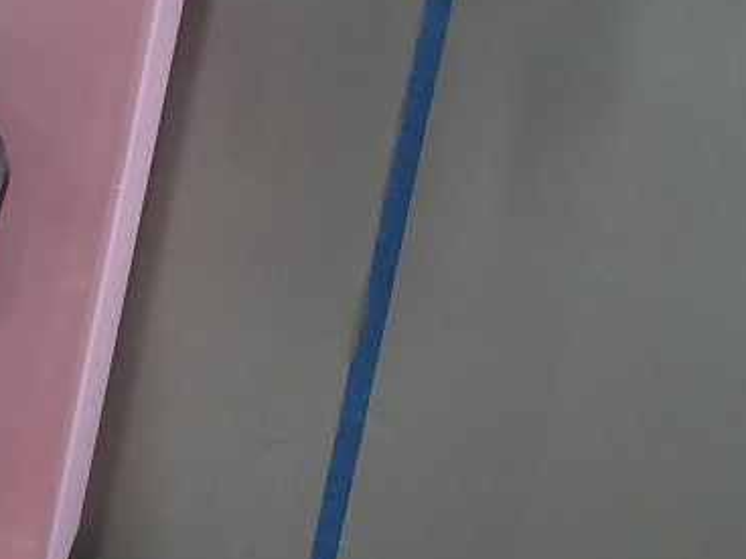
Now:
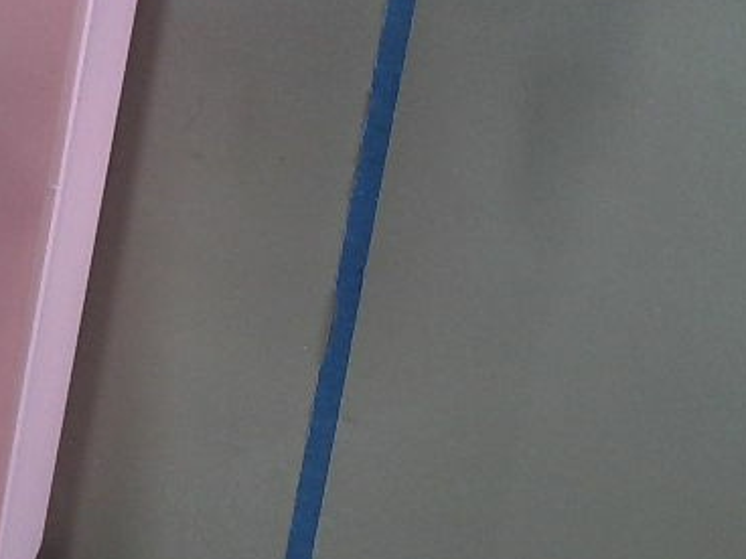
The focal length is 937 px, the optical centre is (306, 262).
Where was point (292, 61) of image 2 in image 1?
[330, 67]
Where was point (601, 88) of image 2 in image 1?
[627, 97]
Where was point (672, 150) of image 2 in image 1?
[694, 159]
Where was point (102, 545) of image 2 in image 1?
[137, 533]
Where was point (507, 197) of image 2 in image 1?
[535, 201]
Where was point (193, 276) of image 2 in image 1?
[230, 273]
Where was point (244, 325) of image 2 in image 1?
[278, 321]
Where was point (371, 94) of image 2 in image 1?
[406, 100]
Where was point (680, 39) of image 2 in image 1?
[704, 52]
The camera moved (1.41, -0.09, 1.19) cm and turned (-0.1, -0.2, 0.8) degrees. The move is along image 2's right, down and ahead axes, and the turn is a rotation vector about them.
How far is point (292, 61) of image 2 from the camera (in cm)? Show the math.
Match in image 1: (330, 67)
Lens distortion: small
Without the rotation = (330, 67) rotated by (0.1, 0.2, -0.8) degrees = (331, 65)
Parallax in x = 331 - 292 = 39 px
Pixels from centre = 331 - 306 = 25 px
Depth = (focal length · move right - pixels from centre · move ahead) / parallax = (937 · 1.41 - 25 · 1.19) / 39 = (1321.17 - 29.75) / 39 = 1291.42 / 39 = 33.1 cm
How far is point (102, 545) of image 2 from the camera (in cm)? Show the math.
Match in image 1: (137, 533)
Lens distortion: small
Without the rotation = (137, 533) rotated by (0.1, 0.2, -0.8) degrees = (144, 533)
Parallax in x = 144 - 102 = 42 px
Pixels from centre = 144 - 306 = -162 px
Depth = (focal length · move right - pixels from centre · move ahead) / parallax = (937 · 1.41 - (-162) · 1.19) / 42 = (1321.17 - (-192.78)) / 42 = 1513.95 / 42 = 36.0 cm
